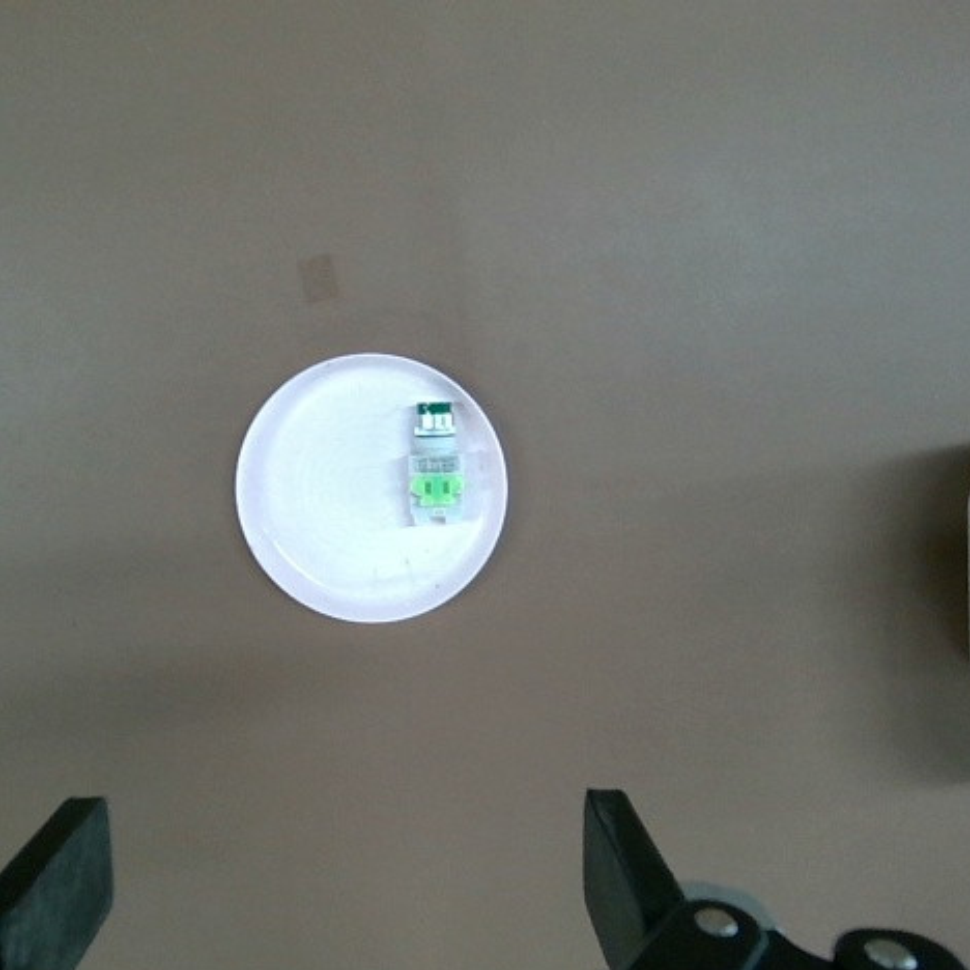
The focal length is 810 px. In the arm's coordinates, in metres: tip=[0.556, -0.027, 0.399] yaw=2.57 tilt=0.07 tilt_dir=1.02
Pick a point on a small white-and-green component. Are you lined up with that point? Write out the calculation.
Small white-and-green component: pixel (438, 459)
Going straight down, the gripper lands at: (386, 505)
Gap right in the image ≈ 0.036 m
Gap up in the image ≈ 0.035 m
Image right, in the arm's axes = (cos(yaw), sin(yaw)) = (cos(2.57), sin(2.57)) = (-0.841, 0.541)
Image up, in the arm's axes = (-sin(yaw), cos(yaw)) = (-0.541, -0.841)
Move = gap right × image right + gap up × image up = 0.036 × (-0.841, 0.541) + 0.035 × (-0.541, -0.841) = (-0.049, -0.010) m
New position = tip + move = (0.556, -0.027) + (-0.049, -0.010) = (0.507, -0.037) m
Distance to move = √((-0.049)² + (-0.010)²) = 0.050 m
Lined up (within 0.02 m)? 0.050 ≥ 0.02, so no
